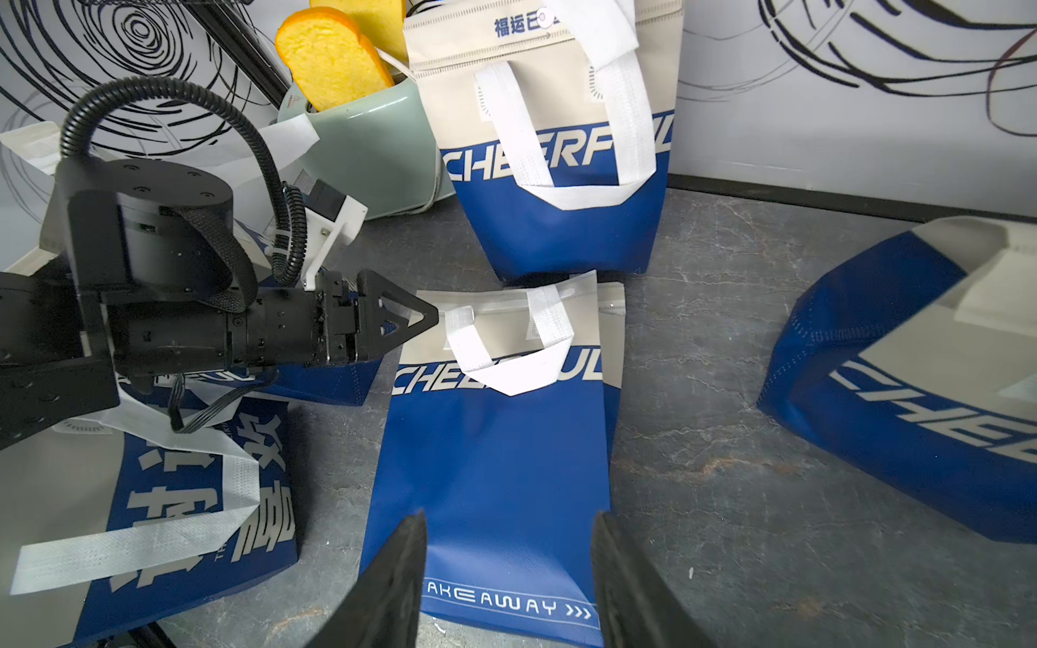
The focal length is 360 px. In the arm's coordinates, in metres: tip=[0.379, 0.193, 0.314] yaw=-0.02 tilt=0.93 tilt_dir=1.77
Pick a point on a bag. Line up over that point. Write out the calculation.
Bag: at (902, 374)
Where the gripper would land: (581, 513)
Error right in the image ≈ 0.169 m
Error up in the image ≈ 0.061 m
Image right, in the arm's axes = (cos(yaw), sin(yaw)) = (cos(-0.02), sin(-0.02)) = (1.000, -0.020)
Image up, in the arm's axes = (-sin(yaw), cos(yaw)) = (0.020, 1.000)
Move = error right × image right + error up × image up = 0.169 × (1.000, -0.020) + 0.061 × (0.020, 1.000) = (0.170, 0.058) m
Goal = tip + move = (0.379, 0.193) + (0.170, 0.058) = (0.549, 0.251) m
Distance to move = √(0.170² + 0.058²) = 0.180 m
Lined up before the move (within 0.02 m)? 0.180 ≥ 0.02, so no
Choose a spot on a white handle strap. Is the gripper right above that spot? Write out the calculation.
White handle strap: at (142, 422)
Where the gripper would land: (581, 513)
Error right in the image ≈ -0.341 m
Error up in the image ≈ 0.058 m
Image right, in the arm's axes = (cos(yaw), sin(yaw)) = (cos(-0.02), sin(-0.02)) = (1.000, -0.020)
Image up, in the arm's axes = (-sin(yaw), cos(yaw)) = (0.020, 1.000)
Move = error right × image right + error up × image up = -0.341 × (1.000, -0.020) + 0.058 × (0.020, 1.000) = (-0.340, 0.065) m
Goal = tip + move = (0.379, 0.193) + (-0.340, 0.065) = (0.039, 0.258) m
Distance to move = √((-0.340)² + 0.065²) = 0.346 m
Lined up (within 0.02 m)? 0.346 ≥ 0.02, so no
